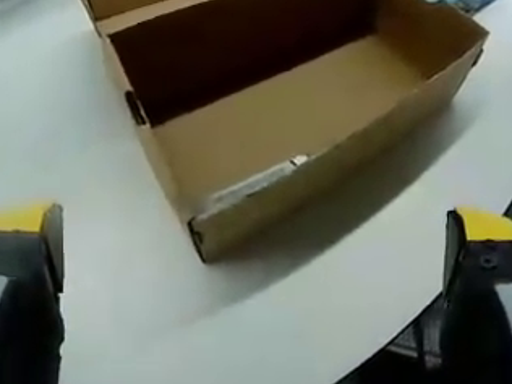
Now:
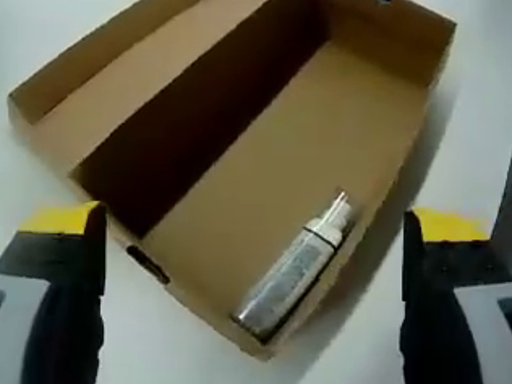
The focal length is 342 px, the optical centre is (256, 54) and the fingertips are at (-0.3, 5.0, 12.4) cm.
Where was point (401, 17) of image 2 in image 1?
[440, 20]
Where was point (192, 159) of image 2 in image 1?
[216, 82]
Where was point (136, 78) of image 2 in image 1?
[192, 0]
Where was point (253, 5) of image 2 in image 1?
out of view
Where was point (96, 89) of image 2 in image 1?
[157, 6]
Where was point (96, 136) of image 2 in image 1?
[139, 18]
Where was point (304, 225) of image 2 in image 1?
[290, 158]
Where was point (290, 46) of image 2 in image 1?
[339, 27]
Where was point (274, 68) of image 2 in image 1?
[315, 37]
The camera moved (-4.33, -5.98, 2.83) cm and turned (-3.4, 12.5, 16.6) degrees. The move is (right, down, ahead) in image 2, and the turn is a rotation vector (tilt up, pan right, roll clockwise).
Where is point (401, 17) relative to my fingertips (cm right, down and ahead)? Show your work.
Same point in image 1: (440, 20)
Lens distortion: too large to triangulate
Depth ~ 30.1 cm
Right of the camera ~ 13.7 cm
Down from the camera ~ -3.5 cm
From the fingertips = (right, down, depth) - fingertips = (13.7, -3.5, 30.1) - (-0.3, 5.0, 12.4) = (14.0, -8.5, 17.7) cm
Would closing now pinch that exact spot? no
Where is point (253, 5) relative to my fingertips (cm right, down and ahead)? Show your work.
Same point in image 1: out of view, so can't triangulate
Depth ~ 29.1 cm
Right of the camera = (x - centre x) * depth / focal length = (253 - 256) * 29.1 / 342 = -0.3 cm
Down from the camera = (y - centre y) * depth / focal length = (5 - 54) * 29.1 / 342 = -4.2 cm
From the fingertips = (right, down, depth) - fingertips = (-0.3, -4.2, 29.1) - (-0.3, 5.0, 12.4) = (0.0, -9.2, 16.7) cm
Would closing now pinch that exact spot? no
